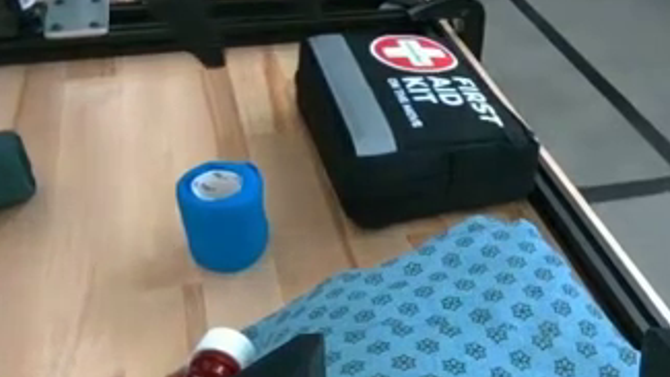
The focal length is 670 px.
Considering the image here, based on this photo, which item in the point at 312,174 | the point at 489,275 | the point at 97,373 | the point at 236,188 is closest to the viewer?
the point at 489,275

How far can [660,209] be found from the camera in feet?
5.91

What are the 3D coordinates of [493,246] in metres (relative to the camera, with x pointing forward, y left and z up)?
(0.326, -0.079, -0.029)

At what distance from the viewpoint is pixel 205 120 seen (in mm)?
559

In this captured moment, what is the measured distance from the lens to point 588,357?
26.7 centimetres

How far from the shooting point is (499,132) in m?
0.43

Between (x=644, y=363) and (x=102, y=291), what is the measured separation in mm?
362

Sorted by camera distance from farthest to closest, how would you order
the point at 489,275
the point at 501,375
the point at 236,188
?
the point at 236,188, the point at 489,275, the point at 501,375

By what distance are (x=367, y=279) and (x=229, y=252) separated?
11.6cm

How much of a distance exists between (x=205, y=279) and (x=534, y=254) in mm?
201

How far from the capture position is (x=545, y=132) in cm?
212.4

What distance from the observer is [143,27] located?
0.66 metres

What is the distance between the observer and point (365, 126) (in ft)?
1.41

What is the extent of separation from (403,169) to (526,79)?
7.002ft

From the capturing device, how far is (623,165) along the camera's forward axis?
1.97m

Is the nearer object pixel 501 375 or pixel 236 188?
pixel 501 375

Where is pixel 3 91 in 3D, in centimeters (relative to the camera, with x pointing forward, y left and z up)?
(59.3, 26.3, 7.5)

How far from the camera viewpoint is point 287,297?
40.0cm

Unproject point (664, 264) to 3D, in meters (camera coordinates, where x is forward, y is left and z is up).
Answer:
(1.625, -0.852, -0.193)

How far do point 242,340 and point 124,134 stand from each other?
10.18 inches

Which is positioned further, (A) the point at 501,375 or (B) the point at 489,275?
(B) the point at 489,275

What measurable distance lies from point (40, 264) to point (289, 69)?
0.932 ft

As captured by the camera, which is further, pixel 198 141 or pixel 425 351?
pixel 198 141
